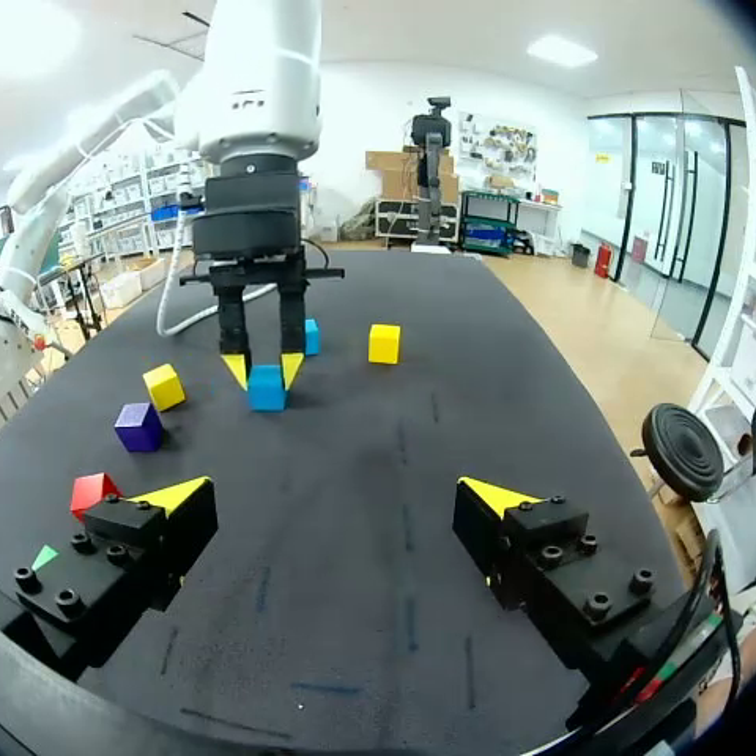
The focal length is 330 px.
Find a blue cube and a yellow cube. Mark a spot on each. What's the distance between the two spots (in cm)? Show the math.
Blue cube: pixel (265, 389), depth ≈ 27.4 cm
Yellow cube: pixel (164, 385), depth ≈ 27.7 cm
Difference across the image ≈ 10.1 cm
Depth difference = 27.7 − 27.4 = 0.3 cm
Total distance = √(difference across the image² + depth difference²) = √(10.1² + 0.3²) = 10.1 cm
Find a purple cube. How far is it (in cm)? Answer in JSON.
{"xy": [139, 426], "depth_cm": 22.5}
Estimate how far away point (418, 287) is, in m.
0.533
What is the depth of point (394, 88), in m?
3.101
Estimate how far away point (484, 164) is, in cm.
358.9
